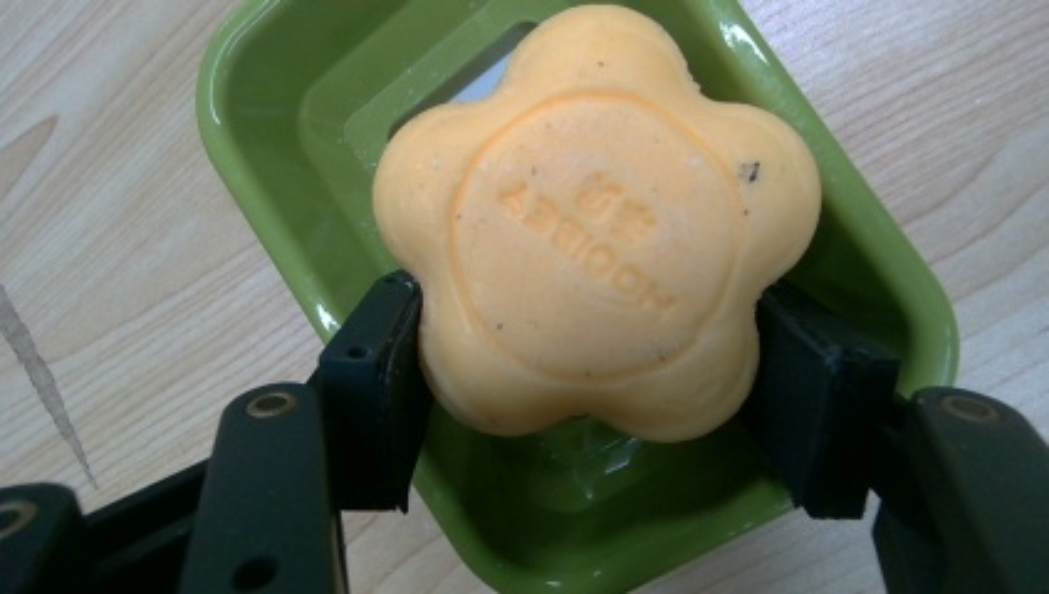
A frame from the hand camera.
The depth at the green soap dish is 0.11 m.
The orange flower-shaped soap bar is approximately 0.06 m in width.
Looking through the camera, the orange flower-shaped soap bar is about 0.06 m away.
